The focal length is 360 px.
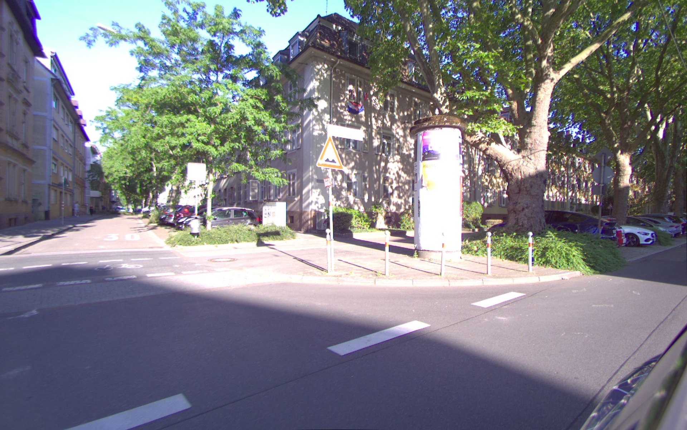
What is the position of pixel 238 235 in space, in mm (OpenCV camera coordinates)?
(-4135, 971, 14573)

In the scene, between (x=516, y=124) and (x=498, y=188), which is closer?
(x=516, y=124)

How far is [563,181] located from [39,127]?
57.4 meters

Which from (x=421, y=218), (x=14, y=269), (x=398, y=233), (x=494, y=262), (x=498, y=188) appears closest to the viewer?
(x=14, y=269)

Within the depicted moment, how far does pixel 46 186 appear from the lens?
29673 mm

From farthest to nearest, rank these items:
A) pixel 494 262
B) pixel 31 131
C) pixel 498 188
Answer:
pixel 498 188 > pixel 31 131 > pixel 494 262

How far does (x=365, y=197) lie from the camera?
23.3m

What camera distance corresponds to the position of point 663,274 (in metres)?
8.63

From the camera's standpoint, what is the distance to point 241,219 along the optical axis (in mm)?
19381

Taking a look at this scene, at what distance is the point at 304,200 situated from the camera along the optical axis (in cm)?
2130

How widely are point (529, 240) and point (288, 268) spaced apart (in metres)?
7.05

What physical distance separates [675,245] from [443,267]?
17.0 metres

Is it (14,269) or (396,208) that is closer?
(14,269)

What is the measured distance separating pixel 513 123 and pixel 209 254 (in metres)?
10.9

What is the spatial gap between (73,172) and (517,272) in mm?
52498

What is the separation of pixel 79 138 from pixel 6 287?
54514mm

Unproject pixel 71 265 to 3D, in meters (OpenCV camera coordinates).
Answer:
(-6.16, 1.21, 8.18)

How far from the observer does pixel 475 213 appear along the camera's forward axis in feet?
87.4

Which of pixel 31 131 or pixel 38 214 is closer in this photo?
pixel 31 131

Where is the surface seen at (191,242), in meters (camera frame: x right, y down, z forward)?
(-5.56, 1.12, 13.36)

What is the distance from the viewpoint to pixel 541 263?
9.71 m

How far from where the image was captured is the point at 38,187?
29.4m

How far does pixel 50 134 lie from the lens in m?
29.9
